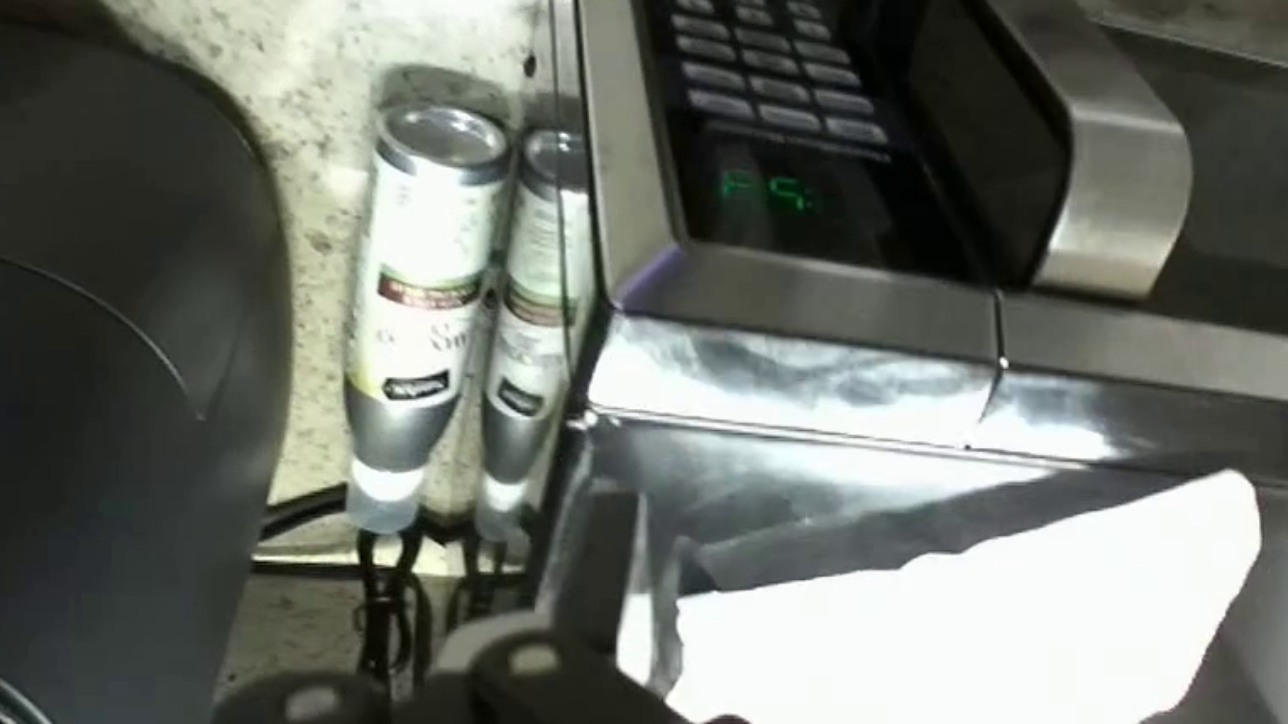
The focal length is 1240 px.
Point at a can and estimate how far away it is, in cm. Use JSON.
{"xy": [413, 300], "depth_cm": 51.1}
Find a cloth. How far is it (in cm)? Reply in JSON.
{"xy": [974, 638], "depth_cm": 33.4}
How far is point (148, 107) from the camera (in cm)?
44.8
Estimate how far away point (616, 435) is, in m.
0.270
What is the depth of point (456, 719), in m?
0.113
